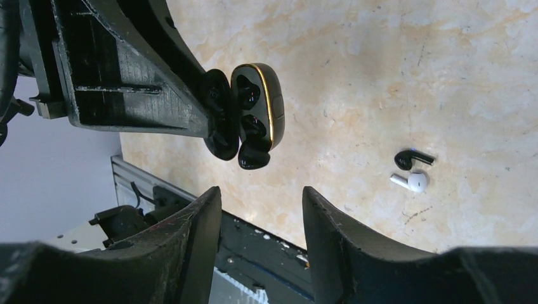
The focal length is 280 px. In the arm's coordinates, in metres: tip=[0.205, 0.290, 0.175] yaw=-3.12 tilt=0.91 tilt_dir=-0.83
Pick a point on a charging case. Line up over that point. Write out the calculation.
Charging case: pixel (257, 107)
Spot straight below the gripper: (370, 146)
Offset right in the picture ≈ -0.013 m
Offset up in the picture ≈ 0.043 m
Picture right, in the arm's axes = (cos(yaw), sin(yaw)) = (cos(-3.12), sin(-3.12)) = (-1.000, -0.022)
Picture up, in the arm's axes = (-sin(yaw), cos(yaw)) = (0.022, -1.000)
Move = offset right * picture right + offset up * picture up = -0.013 * (-1.000, -0.022) + 0.043 * (0.022, -1.000) = (0.014, -0.043) m
Target = tip + move = (0.205, 0.290) + (0.014, -0.043) = (0.219, 0.247) m
Distance to move = sqrt(0.014^2 + (-0.043)^2) = 0.045 m
Lined up before the move (within 0.02 m)? 0.045 >= 0.02, so no
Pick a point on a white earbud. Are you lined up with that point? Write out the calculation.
White earbud: pixel (411, 182)
Spot straight below the gripper: (370, 146)
Offset right in the picture ≈ 0.042 m
Offset up in the picture ≈ -0.025 m
Picture right, in the arm's axes = (cos(yaw), sin(yaw)) = (cos(-3.12), sin(-3.12)) = (-1.000, -0.022)
Picture up, in the arm's axes = (-sin(yaw), cos(yaw)) = (0.022, -1.000)
Move = offset right * picture right + offset up * picture up = 0.042 * (-1.000, -0.022) + (-0.025) * (0.022, -1.000) = (-0.043, 0.024) m
Target = tip + move = (0.205, 0.290) + (-0.043, 0.024) = (0.162, 0.314) m
Distance to move = sqrt((-0.043)^2 + 0.024^2) = 0.049 m
Lined up (within 0.02 m)? 0.049 >= 0.02, so no
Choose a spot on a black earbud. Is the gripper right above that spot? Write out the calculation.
Black earbud: pixel (403, 159)
Spot straight below the gripper: (370, 146)
Offset right in the picture ≈ 0.034 m
Offset up in the picture ≈ -0.006 m
Picture right, in the arm's axes = (cos(yaw), sin(yaw)) = (cos(-3.12), sin(-3.12)) = (-1.000, -0.022)
Picture up, in the arm's axes = (-sin(yaw), cos(yaw)) = (0.022, -1.000)
Move = offset right * picture right + offset up * picture up = 0.034 * (-1.000, -0.022) + (-0.006) * (0.022, -1.000) = (-0.034, 0.005) m
Target = tip + move = (0.205, 0.290) + (-0.034, 0.005) = (0.171, 0.295) m
Distance to move = sqrt((-0.034)^2 + 0.005^2) = 0.034 m
Lined up (within 0.02 m)? 0.034 >= 0.02, so no
